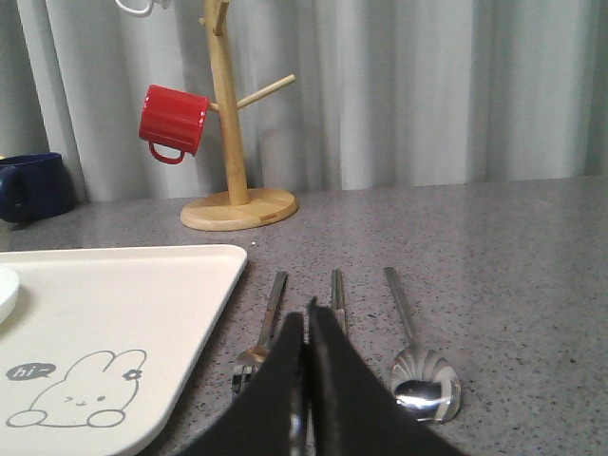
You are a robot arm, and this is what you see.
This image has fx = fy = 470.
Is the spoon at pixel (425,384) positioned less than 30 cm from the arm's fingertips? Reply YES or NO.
YES

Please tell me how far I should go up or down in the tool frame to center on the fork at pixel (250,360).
10.4 cm down

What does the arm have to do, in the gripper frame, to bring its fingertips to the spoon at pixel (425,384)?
6.2 cm right, 10.1 cm down and 10.6 cm forward

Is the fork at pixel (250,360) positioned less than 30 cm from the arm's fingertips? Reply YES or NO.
YES

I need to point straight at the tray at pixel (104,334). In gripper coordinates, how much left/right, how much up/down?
14.6 cm left and 12.9 cm down

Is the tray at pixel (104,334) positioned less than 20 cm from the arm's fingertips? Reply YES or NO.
NO

